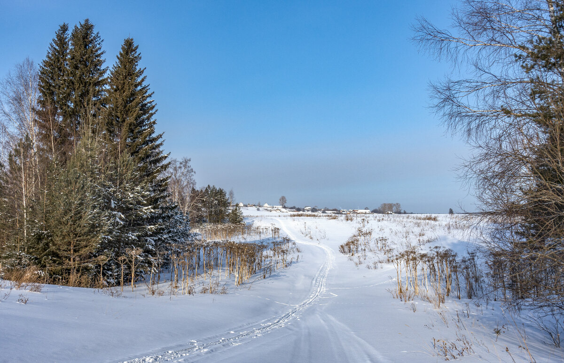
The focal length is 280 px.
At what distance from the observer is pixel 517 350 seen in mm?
4809

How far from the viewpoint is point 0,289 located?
632 cm

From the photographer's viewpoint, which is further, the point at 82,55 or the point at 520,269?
the point at 82,55

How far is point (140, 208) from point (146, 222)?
5.18 ft

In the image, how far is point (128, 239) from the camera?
1212 cm

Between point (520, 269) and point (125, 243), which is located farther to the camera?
point (125, 243)

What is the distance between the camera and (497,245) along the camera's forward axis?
4863 mm

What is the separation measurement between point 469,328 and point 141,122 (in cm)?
1686

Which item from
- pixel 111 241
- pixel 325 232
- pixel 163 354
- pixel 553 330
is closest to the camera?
pixel 163 354

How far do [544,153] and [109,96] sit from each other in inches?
715

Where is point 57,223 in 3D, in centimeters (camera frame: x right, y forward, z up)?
(-765, 957, -144)

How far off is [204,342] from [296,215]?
48025 millimetres

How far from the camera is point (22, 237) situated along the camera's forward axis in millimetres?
10062

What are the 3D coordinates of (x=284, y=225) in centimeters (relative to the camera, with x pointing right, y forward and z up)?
(38, 4147, -652)

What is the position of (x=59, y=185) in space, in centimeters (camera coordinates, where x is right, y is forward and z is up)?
(-792, 1000, -13)

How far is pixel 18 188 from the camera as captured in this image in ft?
44.8

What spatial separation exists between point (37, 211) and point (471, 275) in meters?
16.6

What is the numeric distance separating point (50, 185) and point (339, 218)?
3450cm

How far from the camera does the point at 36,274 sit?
28.9 feet

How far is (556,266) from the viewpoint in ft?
13.3

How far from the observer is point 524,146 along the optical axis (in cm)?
445

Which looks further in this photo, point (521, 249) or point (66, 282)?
point (66, 282)

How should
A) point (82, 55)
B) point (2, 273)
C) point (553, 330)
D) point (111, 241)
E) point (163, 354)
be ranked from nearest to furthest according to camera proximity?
point (163, 354) < point (553, 330) < point (2, 273) < point (111, 241) < point (82, 55)
